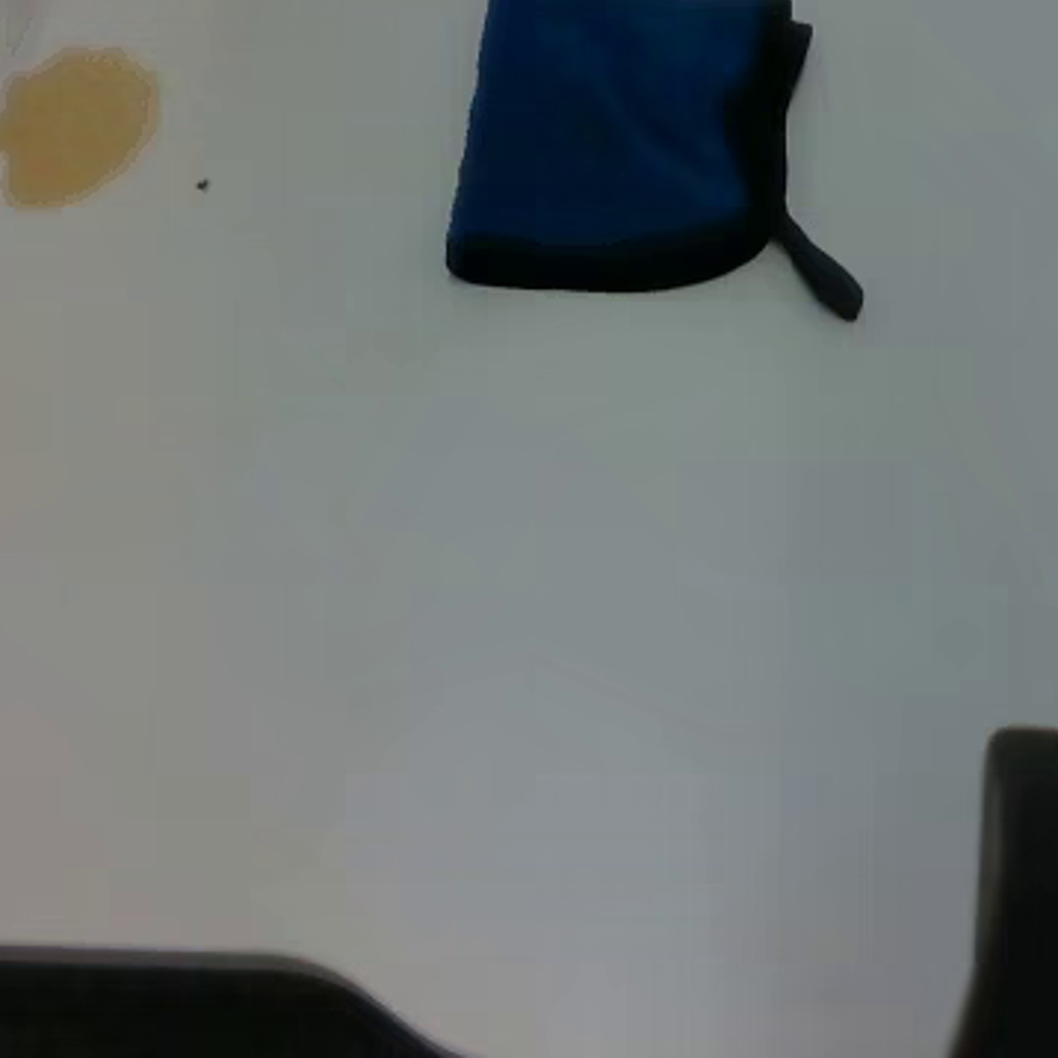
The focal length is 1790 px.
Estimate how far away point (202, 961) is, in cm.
45.7
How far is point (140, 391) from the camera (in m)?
0.545
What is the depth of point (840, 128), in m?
0.600
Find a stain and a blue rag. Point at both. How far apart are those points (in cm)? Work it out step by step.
Stain: pixel (78, 119), depth ≈ 60.2 cm
Blue rag: pixel (622, 164), depth ≈ 57.9 cm
Gap across the image ≈ 18.3 cm
Depth gap = 60.2 − 57.9 = 2.3 cm
Total distance = √(gap across the image² + depth gap²) = √(18.3² + 2.3²) = 18.4 cm
